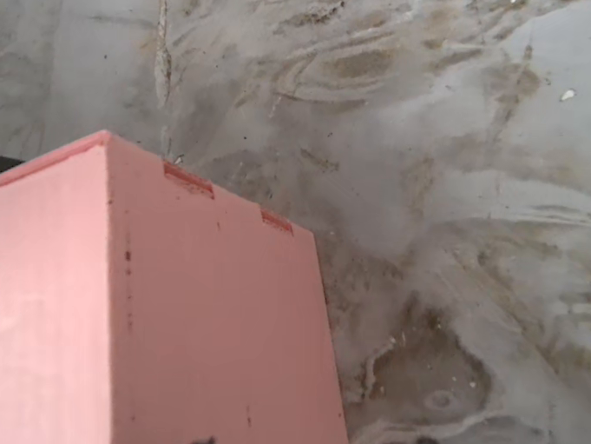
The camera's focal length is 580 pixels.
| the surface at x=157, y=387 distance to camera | 11.3 cm. |
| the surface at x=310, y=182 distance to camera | 21.2 cm. |
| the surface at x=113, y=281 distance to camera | 11.0 cm. |
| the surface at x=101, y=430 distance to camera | 10.1 cm. |
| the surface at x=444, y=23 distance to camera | 19.4 cm. |
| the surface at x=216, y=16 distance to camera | 25.5 cm. |
